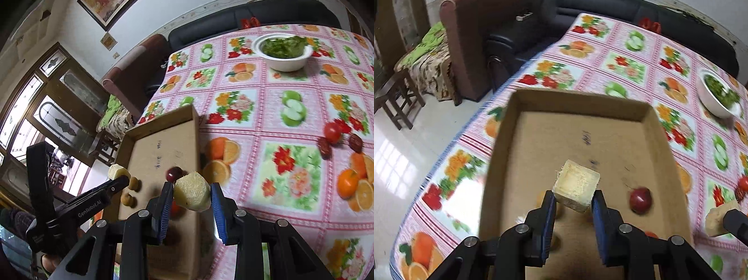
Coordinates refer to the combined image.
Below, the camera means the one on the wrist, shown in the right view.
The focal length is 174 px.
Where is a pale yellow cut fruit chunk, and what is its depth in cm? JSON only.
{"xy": [577, 186], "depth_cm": 10.8}
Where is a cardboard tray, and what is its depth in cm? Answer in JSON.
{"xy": [582, 107], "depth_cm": 24.2}
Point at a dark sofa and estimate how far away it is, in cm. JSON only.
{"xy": [638, 14], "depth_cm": 95.1}
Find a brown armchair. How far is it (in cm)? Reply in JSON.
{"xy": [475, 39], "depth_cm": 87.7}
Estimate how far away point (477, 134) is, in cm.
21.5
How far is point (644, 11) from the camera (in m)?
0.927
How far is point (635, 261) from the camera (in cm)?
5.6
